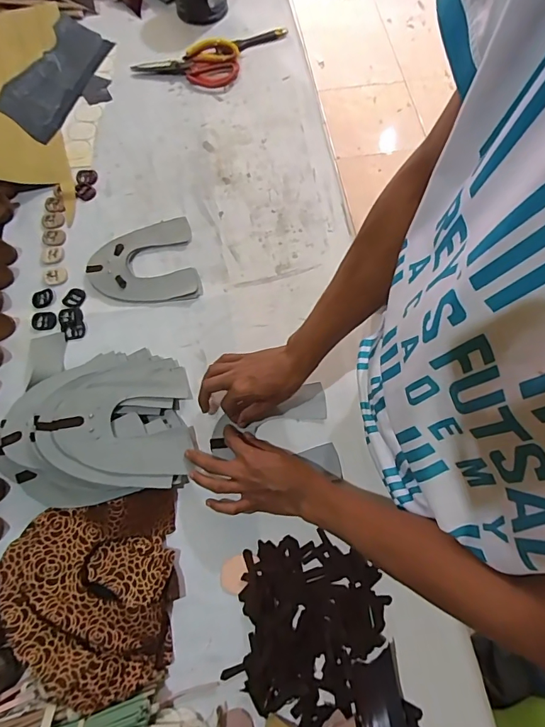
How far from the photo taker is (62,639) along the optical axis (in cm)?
47.2

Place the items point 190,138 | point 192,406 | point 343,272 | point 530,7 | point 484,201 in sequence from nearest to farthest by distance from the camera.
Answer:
point 530,7 → point 484,201 → point 343,272 → point 192,406 → point 190,138

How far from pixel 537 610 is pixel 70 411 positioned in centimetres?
51.5

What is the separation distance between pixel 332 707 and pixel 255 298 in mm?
529

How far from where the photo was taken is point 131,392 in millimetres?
570

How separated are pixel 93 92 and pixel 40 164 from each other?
0.203 m

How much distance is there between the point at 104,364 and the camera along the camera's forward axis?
581 mm

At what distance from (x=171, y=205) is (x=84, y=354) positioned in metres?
0.299

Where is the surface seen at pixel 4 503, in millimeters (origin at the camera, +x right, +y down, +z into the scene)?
(-355, 186, 560)

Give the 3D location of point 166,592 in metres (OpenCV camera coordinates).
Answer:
(-0.127, 0.274, 0.506)

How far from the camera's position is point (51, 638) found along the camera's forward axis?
471 mm

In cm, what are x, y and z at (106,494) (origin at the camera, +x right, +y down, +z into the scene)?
(-20.9, 16.4, 52.9)

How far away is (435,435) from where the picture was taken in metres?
0.302

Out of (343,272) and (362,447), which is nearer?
(343,272)

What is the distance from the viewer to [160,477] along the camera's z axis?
0.536m

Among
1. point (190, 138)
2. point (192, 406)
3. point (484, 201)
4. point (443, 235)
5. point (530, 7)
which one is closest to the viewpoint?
point (530, 7)

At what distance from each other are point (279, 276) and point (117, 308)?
258 mm

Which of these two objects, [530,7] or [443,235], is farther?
[443,235]

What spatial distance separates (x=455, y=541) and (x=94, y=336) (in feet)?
1.806

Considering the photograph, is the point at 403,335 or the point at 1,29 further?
the point at 1,29

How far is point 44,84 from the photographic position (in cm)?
79.7

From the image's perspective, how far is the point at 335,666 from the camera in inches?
19.07

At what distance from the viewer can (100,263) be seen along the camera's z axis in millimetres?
677
